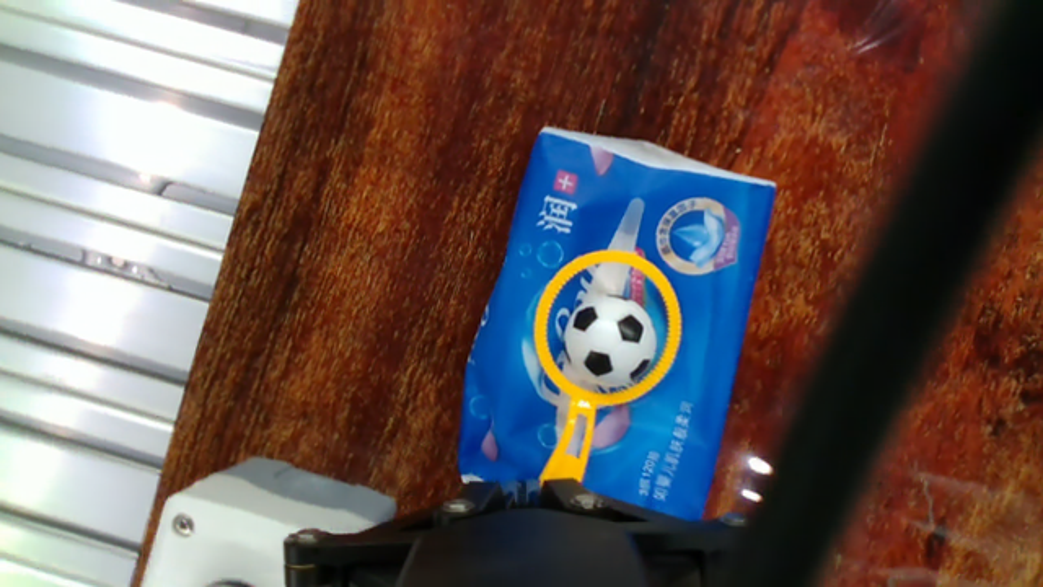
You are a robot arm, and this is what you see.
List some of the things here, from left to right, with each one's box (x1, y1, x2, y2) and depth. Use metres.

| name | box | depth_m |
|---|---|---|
| blue tissue pack | [458, 129, 776, 520] | 0.289 |
| small soccer ball | [564, 295, 657, 388] | 0.270 |

